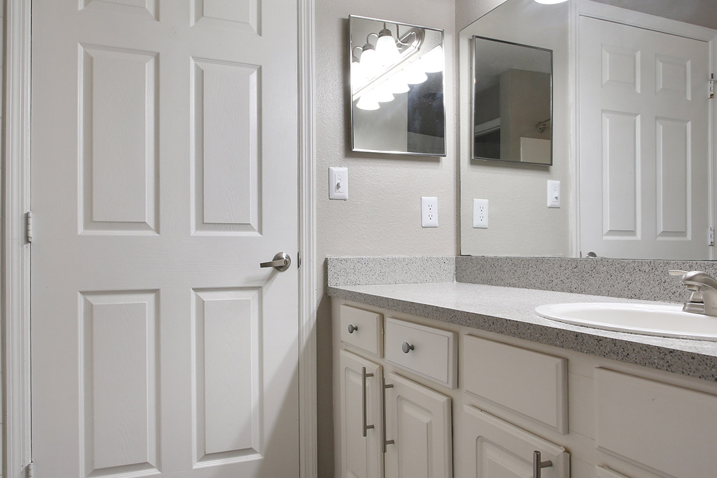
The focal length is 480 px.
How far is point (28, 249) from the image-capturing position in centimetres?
132

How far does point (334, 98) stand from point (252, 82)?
11.9 inches

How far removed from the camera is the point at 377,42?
1.82 m

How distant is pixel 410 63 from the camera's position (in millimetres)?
1877

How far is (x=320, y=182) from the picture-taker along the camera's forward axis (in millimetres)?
1715

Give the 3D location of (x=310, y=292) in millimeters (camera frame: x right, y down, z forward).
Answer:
(-172, 188, 1675)

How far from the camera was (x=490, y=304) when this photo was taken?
118cm

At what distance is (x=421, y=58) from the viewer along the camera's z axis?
1.90m

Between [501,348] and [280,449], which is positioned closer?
[501,348]

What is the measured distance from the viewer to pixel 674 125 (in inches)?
48.1

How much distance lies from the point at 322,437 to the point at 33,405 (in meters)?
0.93

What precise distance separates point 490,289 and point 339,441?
28.8 inches

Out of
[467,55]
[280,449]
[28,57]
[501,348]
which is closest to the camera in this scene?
[501,348]

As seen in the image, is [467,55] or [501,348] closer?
[501,348]

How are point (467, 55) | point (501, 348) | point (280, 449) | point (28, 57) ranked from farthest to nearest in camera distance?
point (467, 55), point (280, 449), point (28, 57), point (501, 348)

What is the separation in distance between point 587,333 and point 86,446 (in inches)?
55.0

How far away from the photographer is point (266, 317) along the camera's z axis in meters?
1.60

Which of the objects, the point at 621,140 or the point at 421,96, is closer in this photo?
the point at 621,140

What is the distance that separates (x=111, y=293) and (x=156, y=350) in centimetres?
23

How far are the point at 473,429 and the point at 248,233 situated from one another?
0.93 m

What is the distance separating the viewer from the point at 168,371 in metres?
1.46

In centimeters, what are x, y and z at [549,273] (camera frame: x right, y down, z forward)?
(59, 11, 155)

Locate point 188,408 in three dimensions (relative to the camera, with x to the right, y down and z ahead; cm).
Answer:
(-55, 55, 148)
